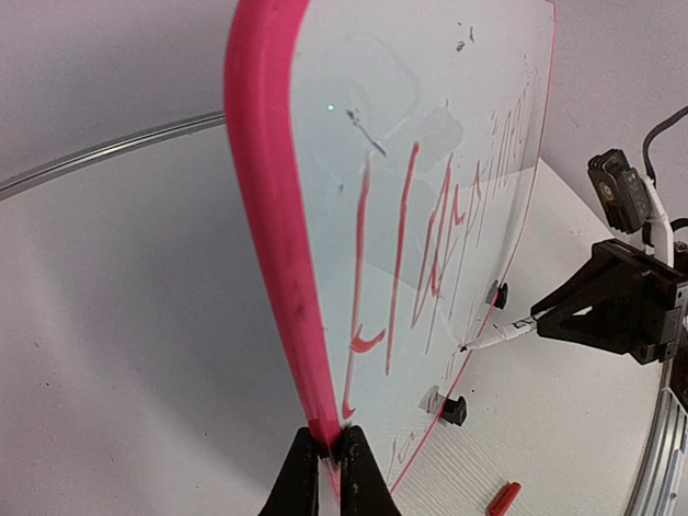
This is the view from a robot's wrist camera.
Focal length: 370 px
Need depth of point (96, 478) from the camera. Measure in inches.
It's 7 inches away.
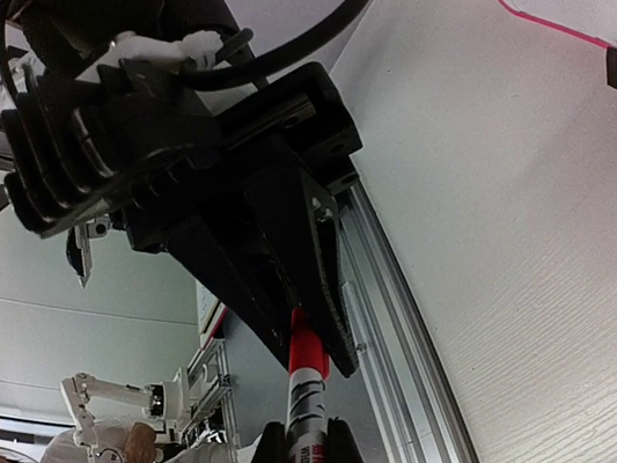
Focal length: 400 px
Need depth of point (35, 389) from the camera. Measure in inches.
It's 85 inches away.
